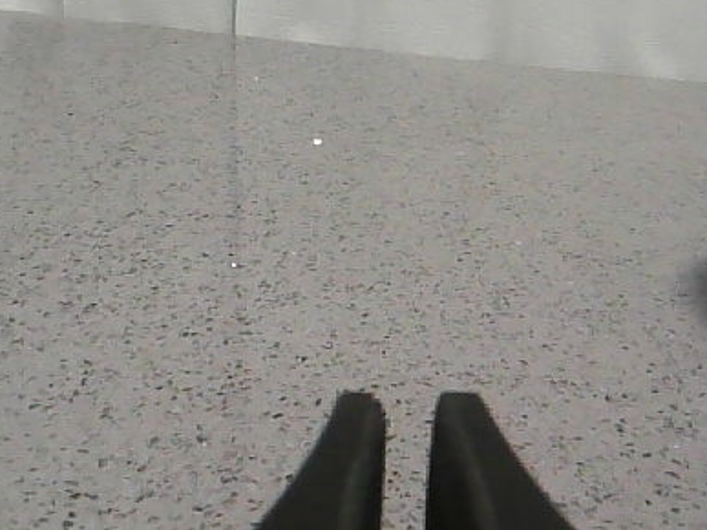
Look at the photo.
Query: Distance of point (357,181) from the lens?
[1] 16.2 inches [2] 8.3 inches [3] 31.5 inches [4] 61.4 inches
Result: [1]
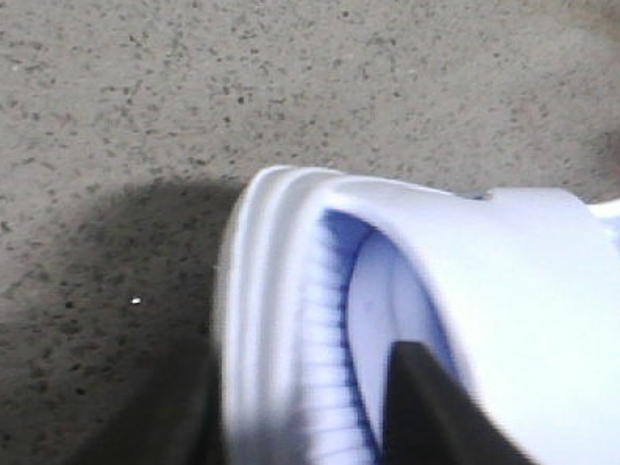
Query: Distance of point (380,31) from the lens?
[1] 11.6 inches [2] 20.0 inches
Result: [1]
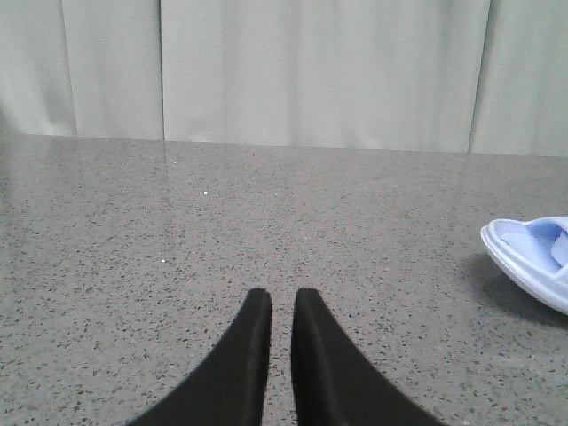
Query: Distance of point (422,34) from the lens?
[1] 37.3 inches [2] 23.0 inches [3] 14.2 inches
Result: [2]
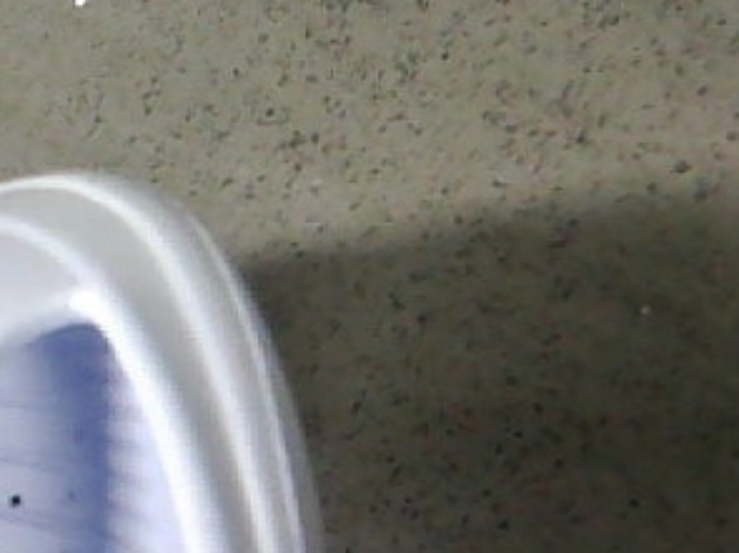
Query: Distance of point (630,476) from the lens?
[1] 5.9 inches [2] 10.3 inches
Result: [2]
